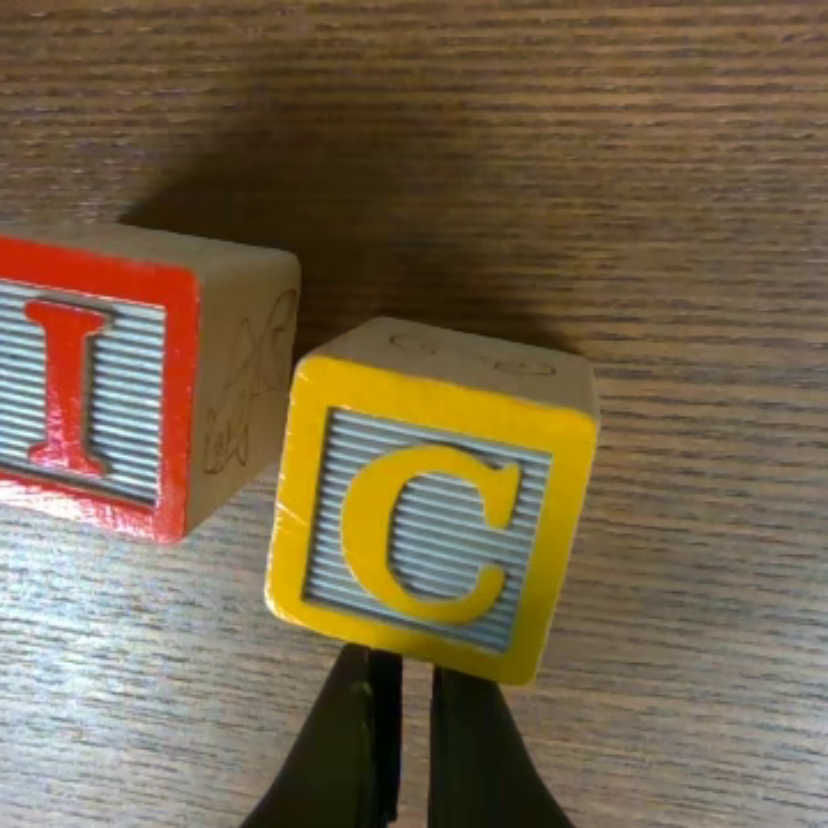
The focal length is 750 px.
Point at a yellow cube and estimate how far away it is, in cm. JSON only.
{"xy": [442, 422], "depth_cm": 7.2}
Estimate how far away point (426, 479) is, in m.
0.074
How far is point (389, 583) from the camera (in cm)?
7.8
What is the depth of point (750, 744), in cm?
10.4
